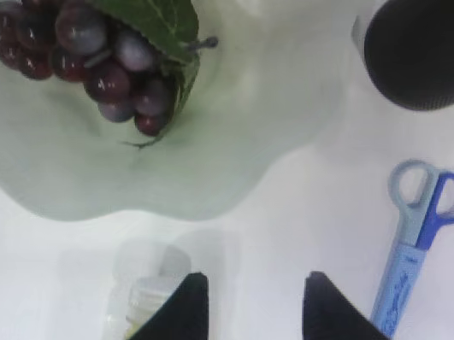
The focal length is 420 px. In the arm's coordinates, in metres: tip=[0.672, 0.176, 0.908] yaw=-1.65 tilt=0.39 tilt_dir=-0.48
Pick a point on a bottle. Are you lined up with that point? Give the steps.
Bottle: at (147, 286)
Where the gripper would land: (219, 241)
Error right in the picture ≈ -0.038 m
Error up in the picture ≈ -0.016 m
Picture right, in the arm's axes = (cos(yaw), sin(yaw)) = (cos(-1.65), sin(-1.65)) = (-0.079, -0.997)
Picture up, in the arm's axes = (-sin(yaw), cos(yaw)) = (0.997, -0.079)
Move = error right × picture right + error up × picture up = -0.038 × (-0.079, -0.997) + (-0.016) × (0.997, -0.079) = (-0.013, 0.039) m
Goal = tip + move = (0.672, 0.176) + (-0.013, 0.039) = (0.659, 0.215) m
Distance to move = √((-0.013)² + 0.039²) = 0.041 m
Lined up (within 0.02 m)? 0.041 ≥ 0.02, so no
